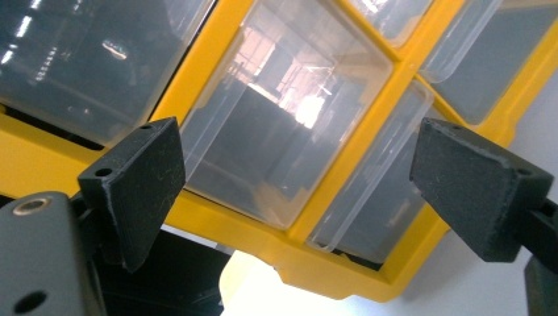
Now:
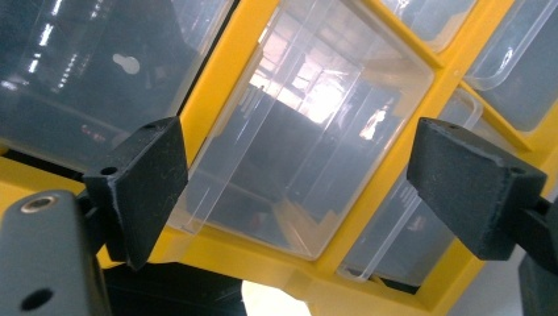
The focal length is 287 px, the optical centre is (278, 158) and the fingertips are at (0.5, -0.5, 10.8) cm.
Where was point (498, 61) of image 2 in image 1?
[447, 56]
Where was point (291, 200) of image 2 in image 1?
[266, 180]
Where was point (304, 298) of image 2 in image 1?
[275, 263]
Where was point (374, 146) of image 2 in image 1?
[339, 130]
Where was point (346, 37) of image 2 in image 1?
[324, 36]
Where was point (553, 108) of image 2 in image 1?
[497, 105]
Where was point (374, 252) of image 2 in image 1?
[338, 226]
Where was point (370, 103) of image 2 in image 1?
[339, 92]
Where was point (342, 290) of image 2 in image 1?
[310, 257]
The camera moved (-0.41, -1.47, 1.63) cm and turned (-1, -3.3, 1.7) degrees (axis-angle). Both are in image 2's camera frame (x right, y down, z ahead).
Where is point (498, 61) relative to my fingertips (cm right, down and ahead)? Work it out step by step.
Same point in image 1: (447, 56)
Lens distortion: small
With the camera's turn undone = (447, 56) rotated by (1, 3.3, -1.7) degrees = (468, 41)
Parallax in x = 468 - 498 = -30 px
Pixels from centre = 468 - 278 = 190 px
Depth = (focal length · move right - pixels from centre · move ahead) / parallax = (287 · (-0.41) - 190 · 1.63) / (-30) = (-117.67 - 309.7) / (-30) = -427.37 / (-30) = 14.2 cm
Right of the camera ≈ 11.0 cm
Down from the camera ≈ -4.9 cm
From the fingertips = (right, down, depth) - fingertips = (11.0, -4.9, 14.2) - (0.5, -0.5, 10.8) = (10.5, -4.4, 3.4) cm
Between the fingers? no
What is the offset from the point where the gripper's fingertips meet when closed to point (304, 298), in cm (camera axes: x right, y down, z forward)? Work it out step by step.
Same point in image 1: (275, 263)
Lens distortion: small
With the camera's turn undone = (275, 263) rotated by (1, 3.3, -1.7) degrees = (295, 257)
Parallax in y = 257 - 298 = -41 px
Pixels from centre = 257 - 158 = 99 px
Depth = (focal length · move down - pixels from centre · move ahead) / parallax = (287 · (-1.47) - 99 · 1.63) / (-41) = (-421.89 - 161.37) / (-41) = -583.26 / (-41) = 14.2 cm
Right of the camera = (x - centre x) · depth / focal length = (304 - 278) · 14.2 / 287 = 1.3 cm
Down from the camera = (y - centre y) · depth / focal length = (298 - 158) · 14.2 / 287 = 6.9 cm
From the fingertips = (right, down, depth) - fingertips = (1.3, 6.9, 14.2) - (0.5, -0.5, 10.8) = (0.8, 7.4, 3.4) cm
Between the fingers? no
